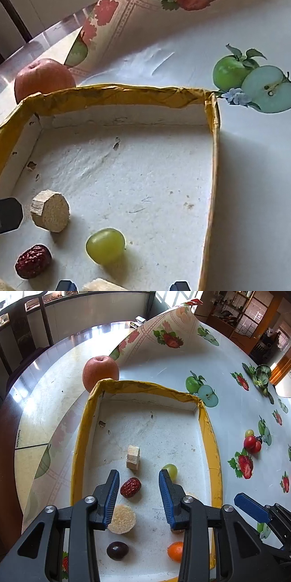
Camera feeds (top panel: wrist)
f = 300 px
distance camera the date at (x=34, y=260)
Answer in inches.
7.4 in
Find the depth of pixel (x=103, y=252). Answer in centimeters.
18.5 cm
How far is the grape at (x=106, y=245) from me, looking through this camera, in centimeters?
18.6 cm
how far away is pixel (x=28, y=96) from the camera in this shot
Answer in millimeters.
289 mm
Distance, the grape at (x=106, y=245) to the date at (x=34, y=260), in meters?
0.055 m
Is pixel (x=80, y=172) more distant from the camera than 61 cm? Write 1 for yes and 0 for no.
0
